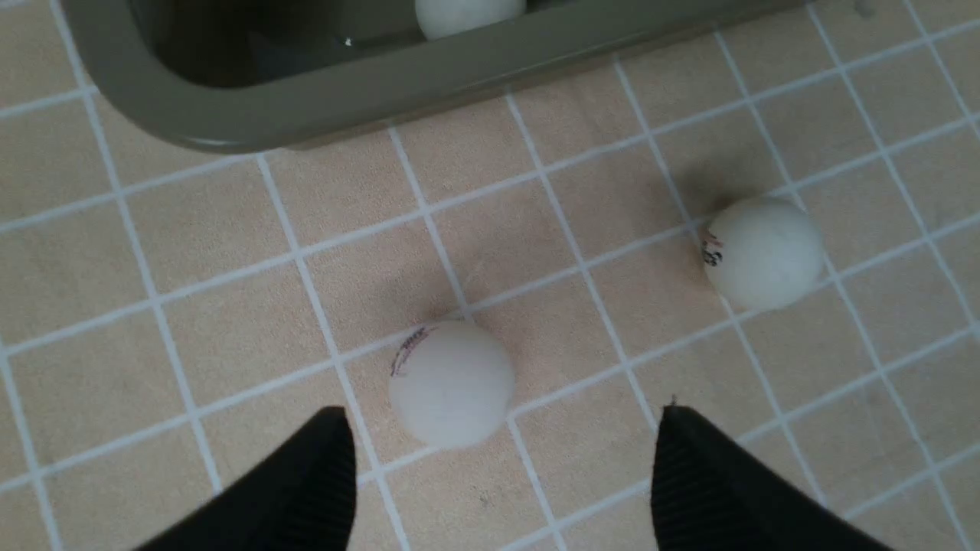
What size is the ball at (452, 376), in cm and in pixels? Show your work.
Actual size: about 3.8 cm
Edge pixels: (452, 321), (452, 448)
Apparent size = 448 - 321 = 127 px
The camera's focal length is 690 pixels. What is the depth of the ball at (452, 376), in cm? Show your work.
Depth = focal length * actual size / apparent size = 690 * 3.8 / 127 = 20.6 cm
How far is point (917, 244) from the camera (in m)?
0.28
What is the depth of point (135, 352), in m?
0.22
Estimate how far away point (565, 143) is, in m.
0.27
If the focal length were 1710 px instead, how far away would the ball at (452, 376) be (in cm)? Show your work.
Depth = focal length * actual size / apparent size = 1710 * 3.8 / 127 = 51.2 cm
